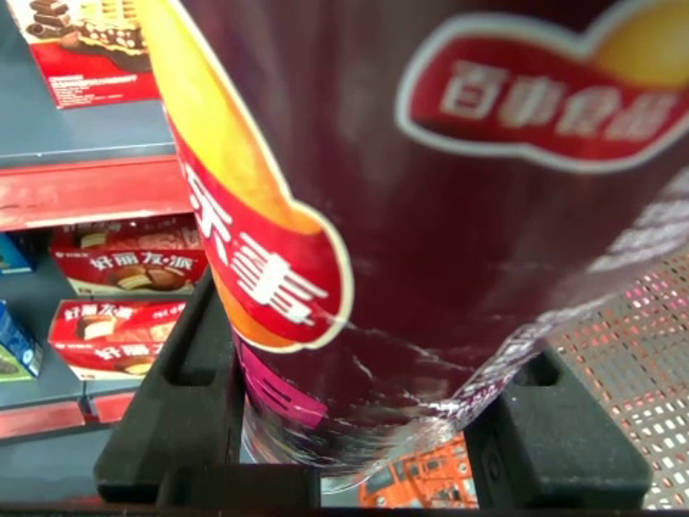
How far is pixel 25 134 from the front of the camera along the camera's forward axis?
1.012 feet

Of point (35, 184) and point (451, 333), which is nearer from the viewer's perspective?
point (451, 333)

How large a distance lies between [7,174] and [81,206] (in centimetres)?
4.7

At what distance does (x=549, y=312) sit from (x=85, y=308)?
0.597 metres

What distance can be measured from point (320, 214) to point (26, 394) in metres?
0.691

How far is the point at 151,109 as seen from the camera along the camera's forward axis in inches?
13.25

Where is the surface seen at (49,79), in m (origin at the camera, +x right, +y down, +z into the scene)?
(-0.200, -0.121, 0.305)

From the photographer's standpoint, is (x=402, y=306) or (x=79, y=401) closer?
(x=402, y=306)

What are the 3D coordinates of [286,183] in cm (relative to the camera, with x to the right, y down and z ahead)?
(-0.6, -0.8, 4.9)

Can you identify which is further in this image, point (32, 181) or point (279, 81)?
point (32, 181)

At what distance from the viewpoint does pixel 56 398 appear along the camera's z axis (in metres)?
0.581

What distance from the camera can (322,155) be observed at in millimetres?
46

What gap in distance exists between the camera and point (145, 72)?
0.325m

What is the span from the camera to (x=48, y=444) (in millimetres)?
607

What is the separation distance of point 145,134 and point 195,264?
13.69 inches

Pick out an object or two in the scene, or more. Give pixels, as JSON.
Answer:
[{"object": "orange-and-white mesh", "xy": [688, 374]}]

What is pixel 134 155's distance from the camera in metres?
0.312

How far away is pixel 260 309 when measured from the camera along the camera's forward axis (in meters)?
0.067
